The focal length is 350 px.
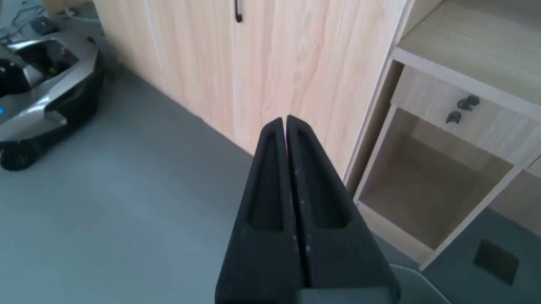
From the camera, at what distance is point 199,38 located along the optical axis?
3.011ft

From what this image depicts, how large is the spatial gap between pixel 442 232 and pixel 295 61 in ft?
1.907

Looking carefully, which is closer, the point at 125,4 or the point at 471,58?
the point at 471,58

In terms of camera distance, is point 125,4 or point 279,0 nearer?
point 279,0

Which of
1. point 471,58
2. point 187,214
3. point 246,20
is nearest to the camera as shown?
point 471,58

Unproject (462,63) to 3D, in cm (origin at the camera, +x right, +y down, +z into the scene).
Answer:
(32.0, -14.8, 59.3)

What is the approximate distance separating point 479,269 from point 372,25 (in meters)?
0.745

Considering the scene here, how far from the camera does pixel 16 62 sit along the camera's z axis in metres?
0.992

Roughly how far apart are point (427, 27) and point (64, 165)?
3.555 feet

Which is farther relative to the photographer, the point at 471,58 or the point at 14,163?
the point at 14,163

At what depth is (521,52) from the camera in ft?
2.024

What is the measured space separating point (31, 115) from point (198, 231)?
608 mm

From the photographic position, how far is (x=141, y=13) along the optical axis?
1018 mm

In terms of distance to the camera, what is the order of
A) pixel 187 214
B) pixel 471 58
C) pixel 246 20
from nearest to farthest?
pixel 471 58
pixel 246 20
pixel 187 214

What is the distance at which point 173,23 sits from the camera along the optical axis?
949mm

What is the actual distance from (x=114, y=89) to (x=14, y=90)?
32.5 centimetres

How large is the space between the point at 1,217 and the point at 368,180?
3.429 ft

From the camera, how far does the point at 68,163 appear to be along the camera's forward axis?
1085 mm

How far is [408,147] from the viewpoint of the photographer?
3.553ft

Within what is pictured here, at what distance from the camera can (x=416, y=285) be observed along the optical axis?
933 mm

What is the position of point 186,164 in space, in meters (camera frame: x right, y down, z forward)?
(-0.270, 0.043, 1.106)

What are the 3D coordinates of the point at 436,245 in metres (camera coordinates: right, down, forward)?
(0.416, 0.236, 0.900)

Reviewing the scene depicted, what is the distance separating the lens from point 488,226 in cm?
104.8
